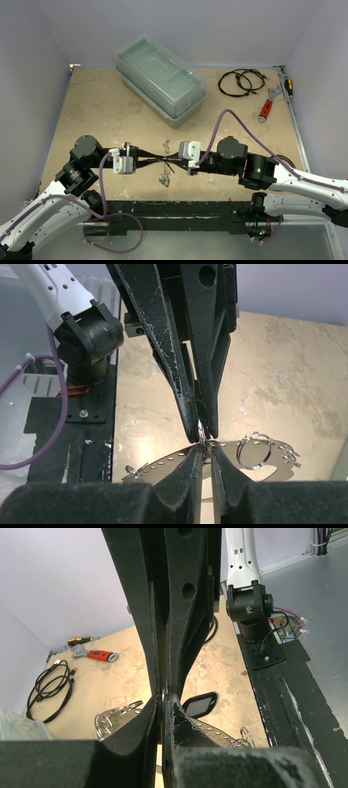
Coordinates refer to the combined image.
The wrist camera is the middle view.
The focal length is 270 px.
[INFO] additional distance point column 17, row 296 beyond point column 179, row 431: 4.4 inches
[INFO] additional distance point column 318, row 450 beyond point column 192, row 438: 14.3 inches
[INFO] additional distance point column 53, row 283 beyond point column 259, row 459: 8.3 inches
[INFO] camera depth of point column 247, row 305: 28.9 inches
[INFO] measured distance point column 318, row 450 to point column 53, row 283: 21.1 inches
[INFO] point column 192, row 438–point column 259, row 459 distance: 2.2 inches
